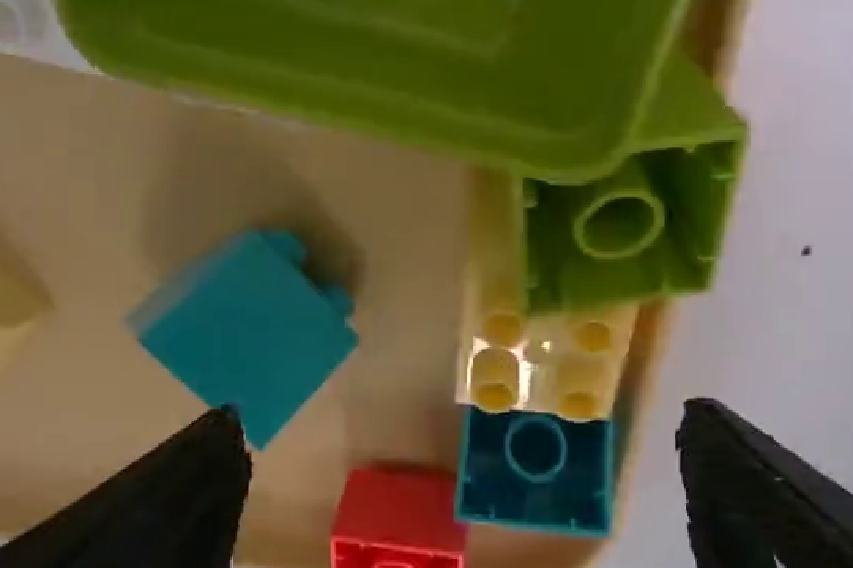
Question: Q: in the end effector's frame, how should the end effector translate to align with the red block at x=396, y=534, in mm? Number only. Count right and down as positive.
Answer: -16, +57

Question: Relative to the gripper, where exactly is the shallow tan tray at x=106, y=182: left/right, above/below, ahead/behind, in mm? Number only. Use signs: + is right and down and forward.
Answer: -77, -21, +51

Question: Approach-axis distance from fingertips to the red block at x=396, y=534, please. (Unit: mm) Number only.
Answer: 25

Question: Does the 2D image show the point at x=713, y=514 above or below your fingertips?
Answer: below

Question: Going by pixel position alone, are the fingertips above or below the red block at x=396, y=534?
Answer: above

